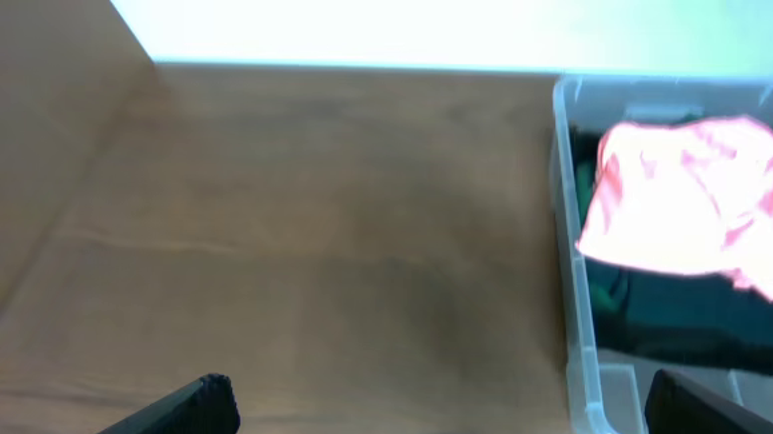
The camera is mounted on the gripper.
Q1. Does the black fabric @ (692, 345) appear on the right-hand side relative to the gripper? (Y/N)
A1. Y.

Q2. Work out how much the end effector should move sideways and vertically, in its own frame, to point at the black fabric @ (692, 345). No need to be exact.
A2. Right 0.24 meters and down 0.18 meters.

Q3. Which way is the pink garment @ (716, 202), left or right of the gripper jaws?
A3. Right.

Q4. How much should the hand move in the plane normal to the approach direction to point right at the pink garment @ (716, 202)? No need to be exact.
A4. Right 0.23 meters and down 0.05 meters.

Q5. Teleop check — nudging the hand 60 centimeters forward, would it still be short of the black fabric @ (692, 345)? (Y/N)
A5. N.

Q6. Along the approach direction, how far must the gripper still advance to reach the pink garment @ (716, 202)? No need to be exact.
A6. 0.25 meters.

